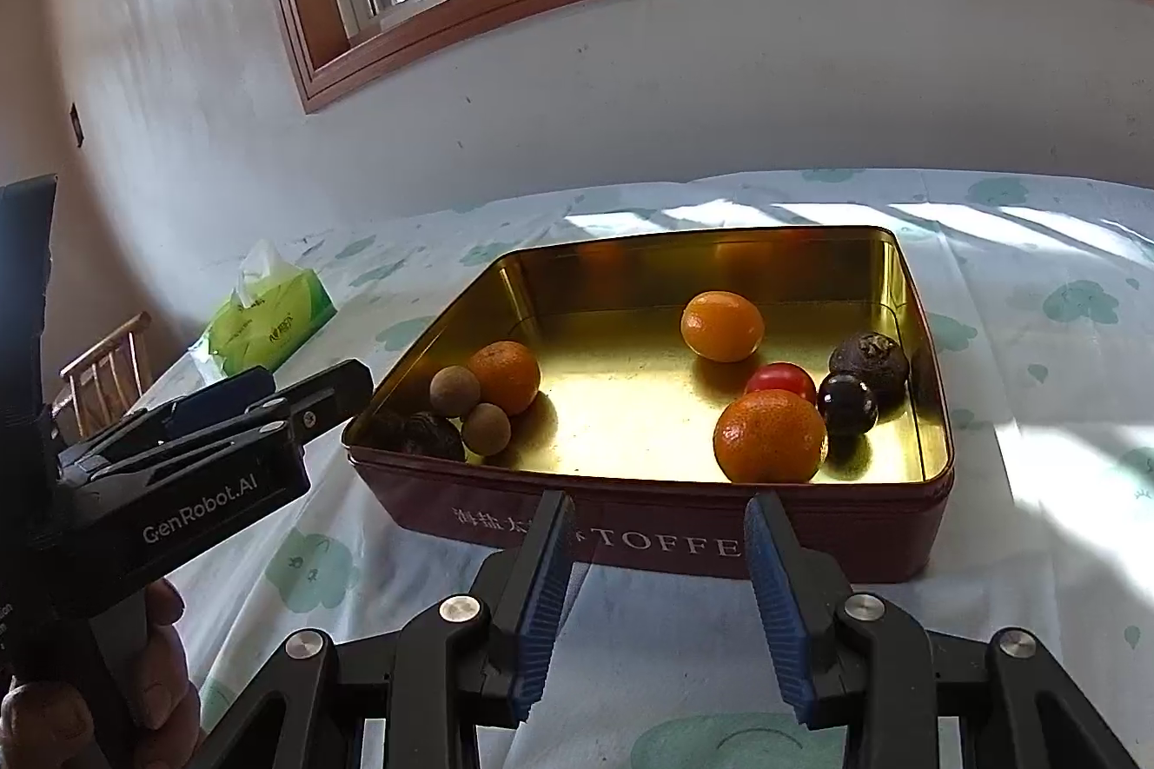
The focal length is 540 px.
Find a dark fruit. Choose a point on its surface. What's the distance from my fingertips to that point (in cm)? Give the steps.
Where the fingertips would meet: at (659, 515), depth ≈ 12.9 cm
Dark fruit: at (845, 401), depth ≈ 20.7 cm
Forward = object depth − fingertip depth = 20.7 − 12.9 = 7.8 cm
Right of the fingertips ≈ 7.6 cm
Down from the fingertips ≈ -2.3 cm
Total distance = √(forward² + right² + down²) = √(7.8² + 7.6² + (-2.3)²) = 11.1 cm
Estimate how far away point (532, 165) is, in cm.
70.0
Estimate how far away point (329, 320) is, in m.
0.44
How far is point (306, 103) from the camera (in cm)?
72.1
